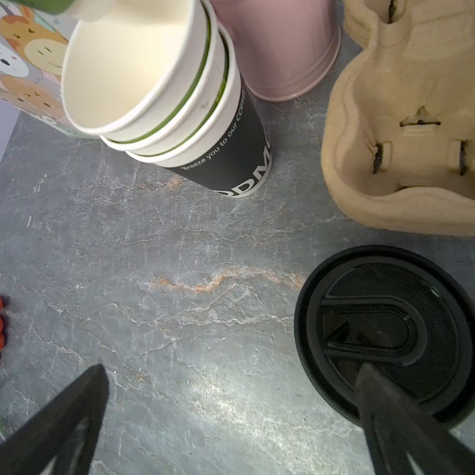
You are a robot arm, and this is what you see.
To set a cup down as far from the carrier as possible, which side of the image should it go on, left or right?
left

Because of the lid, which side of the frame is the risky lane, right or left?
right

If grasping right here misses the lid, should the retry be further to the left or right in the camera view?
right

